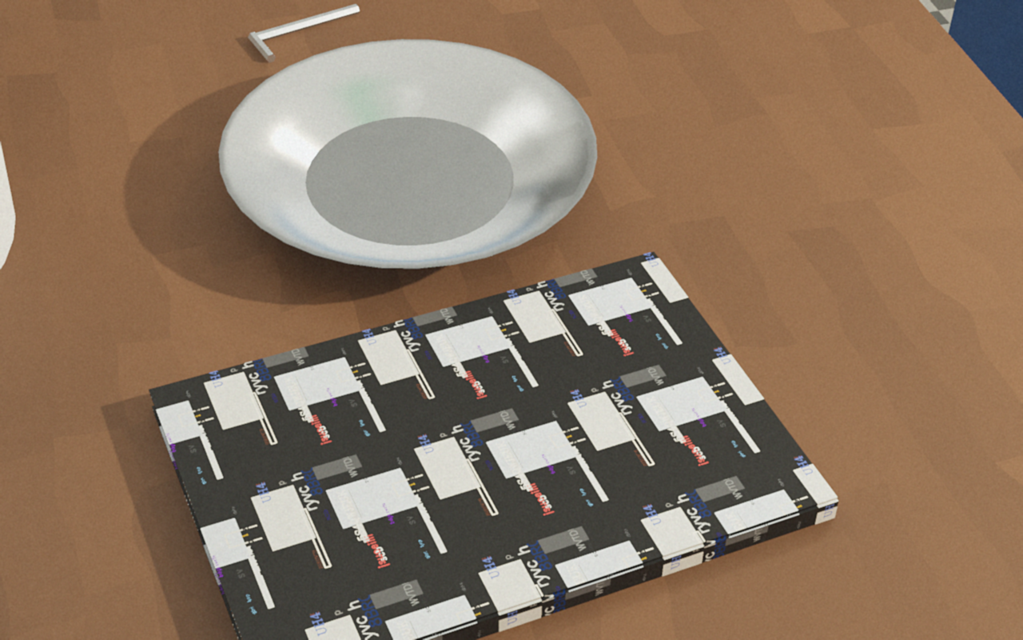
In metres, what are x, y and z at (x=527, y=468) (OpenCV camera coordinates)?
(0.006, 0.051, 0.570)

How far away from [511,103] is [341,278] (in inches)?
4.85

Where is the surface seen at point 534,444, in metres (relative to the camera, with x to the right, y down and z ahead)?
(0.008, 0.044, 0.578)

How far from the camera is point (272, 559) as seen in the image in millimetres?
538

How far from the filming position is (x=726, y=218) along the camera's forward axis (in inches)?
27.05

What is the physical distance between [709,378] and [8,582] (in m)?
0.25

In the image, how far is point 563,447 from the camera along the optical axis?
57.7 cm

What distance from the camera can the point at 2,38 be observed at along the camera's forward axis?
774 millimetres

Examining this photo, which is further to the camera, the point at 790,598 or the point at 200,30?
the point at 200,30

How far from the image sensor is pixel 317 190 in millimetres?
689

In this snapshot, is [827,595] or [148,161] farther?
[148,161]

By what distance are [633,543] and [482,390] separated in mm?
87

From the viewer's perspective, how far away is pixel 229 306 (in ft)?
2.10

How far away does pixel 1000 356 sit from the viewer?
2.065ft

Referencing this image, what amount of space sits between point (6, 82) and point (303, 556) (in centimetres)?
32.2

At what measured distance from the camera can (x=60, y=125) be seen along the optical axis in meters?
0.72

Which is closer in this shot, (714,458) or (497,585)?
(497,585)

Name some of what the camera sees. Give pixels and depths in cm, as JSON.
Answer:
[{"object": "plate", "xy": [408, 154], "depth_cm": 70.8}]
